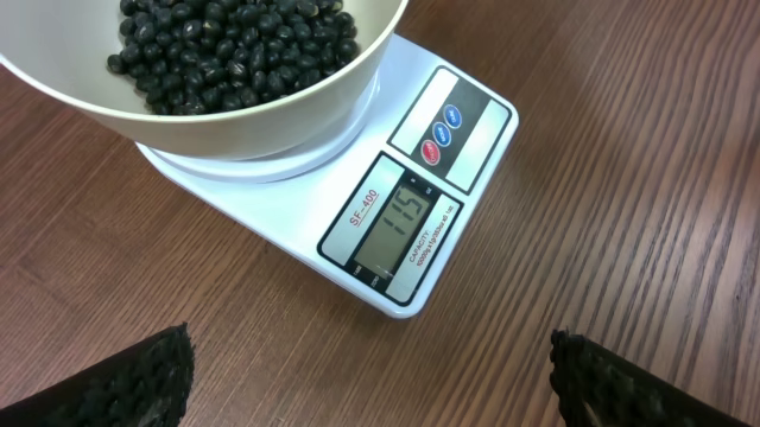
Input: Which is nearer the fingertip pads, the display near (381, 250) or the bowl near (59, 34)?
Output: the display
Input: How far are the gripper fingertips from the scale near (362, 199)?
Output: approx. 12.1 cm
